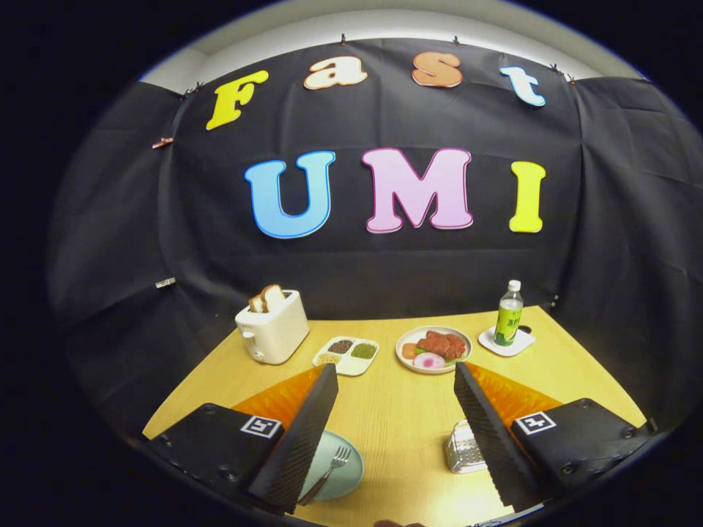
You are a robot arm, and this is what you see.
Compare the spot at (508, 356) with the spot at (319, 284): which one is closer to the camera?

the spot at (508, 356)

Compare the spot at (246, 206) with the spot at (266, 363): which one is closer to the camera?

the spot at (266, 363)

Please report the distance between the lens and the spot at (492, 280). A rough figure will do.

around 788 millimetres

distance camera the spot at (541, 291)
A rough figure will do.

around 775 millimetres

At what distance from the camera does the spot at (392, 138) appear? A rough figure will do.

around 689 millimetres

